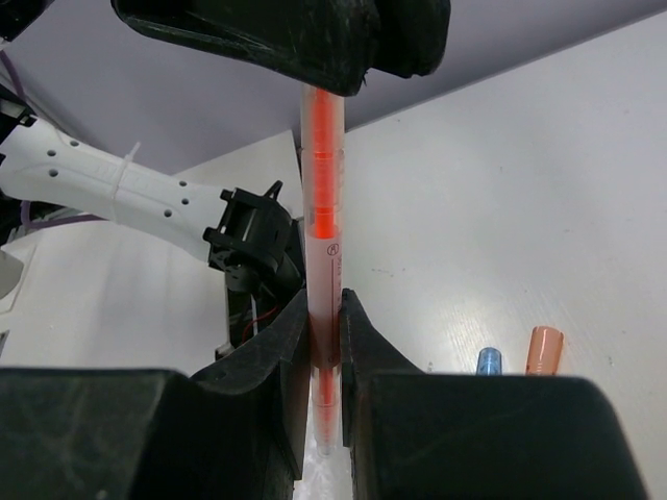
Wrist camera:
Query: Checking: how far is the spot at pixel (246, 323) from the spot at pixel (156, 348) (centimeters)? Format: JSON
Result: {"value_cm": 12.9}
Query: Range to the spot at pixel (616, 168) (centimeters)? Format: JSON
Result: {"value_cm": 46.5}
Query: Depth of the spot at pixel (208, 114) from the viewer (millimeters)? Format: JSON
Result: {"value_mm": 631}
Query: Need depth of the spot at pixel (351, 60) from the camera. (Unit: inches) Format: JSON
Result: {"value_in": 2.7}
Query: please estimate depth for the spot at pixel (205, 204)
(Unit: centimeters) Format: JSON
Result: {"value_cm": 39.3}
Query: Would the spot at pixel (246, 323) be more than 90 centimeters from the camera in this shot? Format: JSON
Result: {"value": false}
